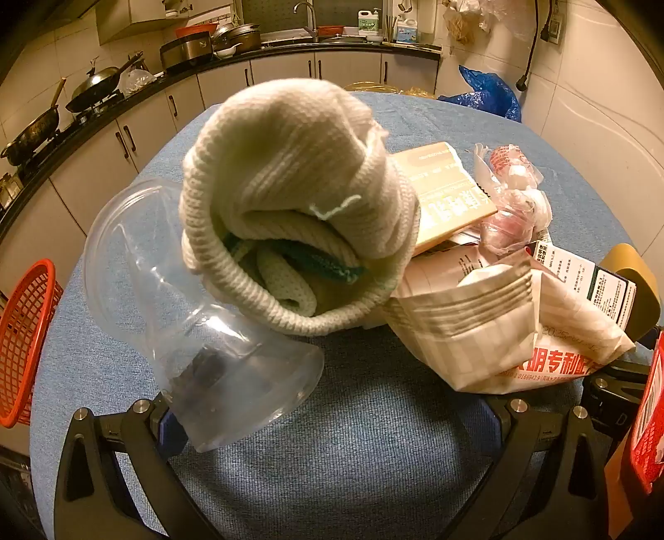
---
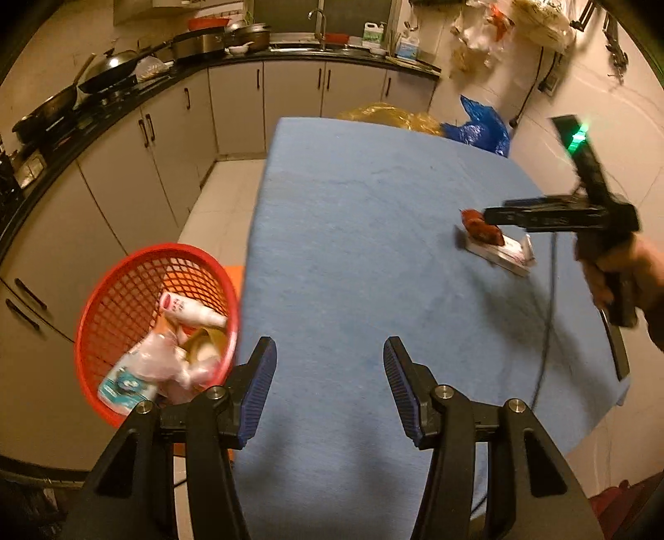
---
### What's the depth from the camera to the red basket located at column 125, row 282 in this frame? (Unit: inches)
9.4

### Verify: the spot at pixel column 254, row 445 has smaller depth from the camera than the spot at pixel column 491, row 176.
Yes.

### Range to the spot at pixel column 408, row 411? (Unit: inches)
3.0

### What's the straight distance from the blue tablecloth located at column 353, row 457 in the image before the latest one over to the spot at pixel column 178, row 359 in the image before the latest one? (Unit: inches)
3.1

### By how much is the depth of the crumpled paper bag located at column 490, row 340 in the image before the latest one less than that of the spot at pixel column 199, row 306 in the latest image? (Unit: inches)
8.5

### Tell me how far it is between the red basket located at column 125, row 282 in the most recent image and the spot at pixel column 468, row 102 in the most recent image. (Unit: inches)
51.4

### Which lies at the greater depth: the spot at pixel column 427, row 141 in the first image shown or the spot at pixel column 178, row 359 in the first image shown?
spot at pixel column 427, row 141 in the first image shown

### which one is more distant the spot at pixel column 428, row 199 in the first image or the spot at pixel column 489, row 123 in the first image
spot at pixel column 489, row 123 in the first image

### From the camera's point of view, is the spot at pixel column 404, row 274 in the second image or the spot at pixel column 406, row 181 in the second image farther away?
spot at pixel column 406, row 181 in the second image

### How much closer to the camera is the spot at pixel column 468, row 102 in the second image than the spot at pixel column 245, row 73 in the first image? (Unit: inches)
9.4

